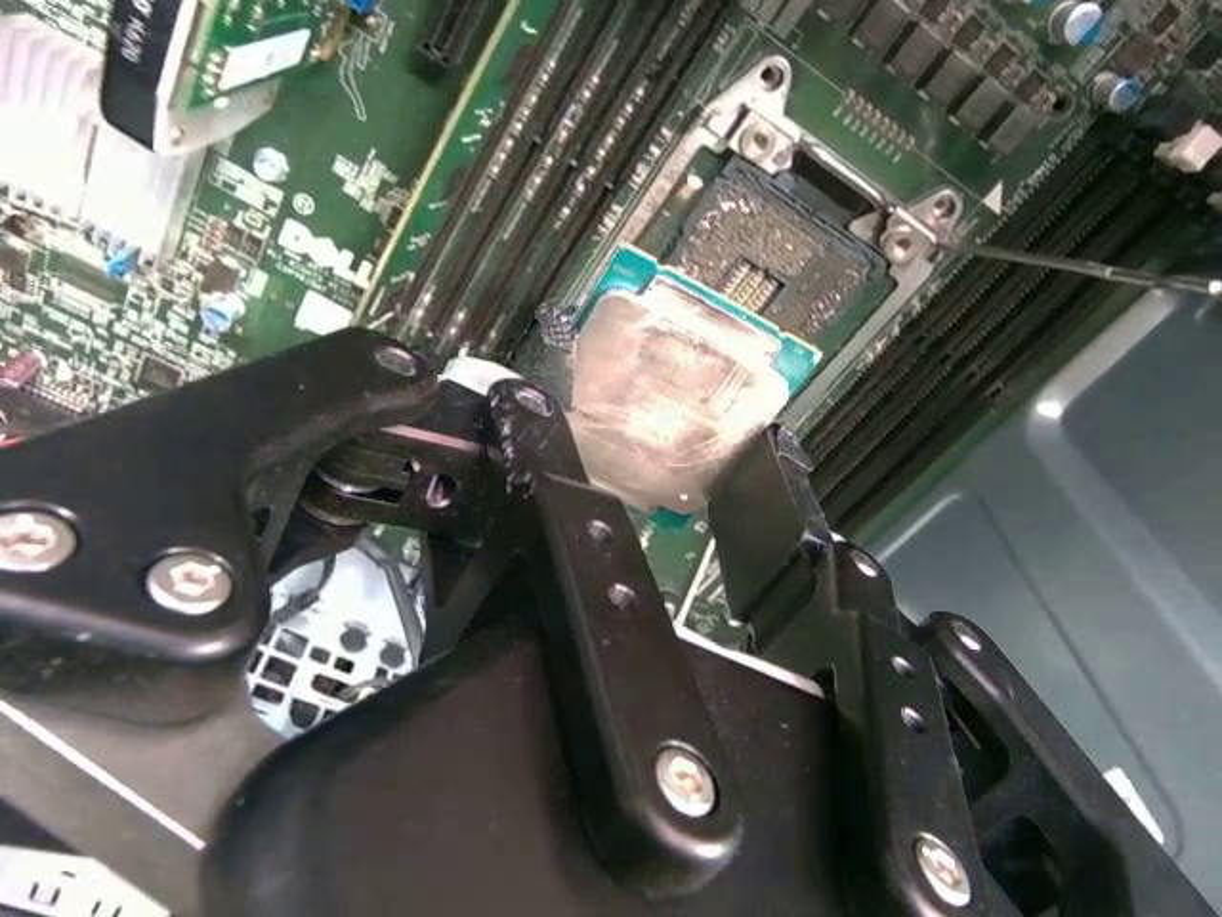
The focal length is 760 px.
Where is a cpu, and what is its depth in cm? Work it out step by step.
Position in the image: (659, 394)
Endpoints: (573, 341), (746, 438)
Size in the image = √((746 - 573)² + (438 - 341)²) = 198 px
Actual size ≈ 4.0 cm
Distance = focal length × actual size / size in the image = 760 × 4.0 / 198 = 15.4 cm
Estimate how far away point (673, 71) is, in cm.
17.5
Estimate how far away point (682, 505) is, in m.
0.160
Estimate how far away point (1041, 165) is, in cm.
18.5
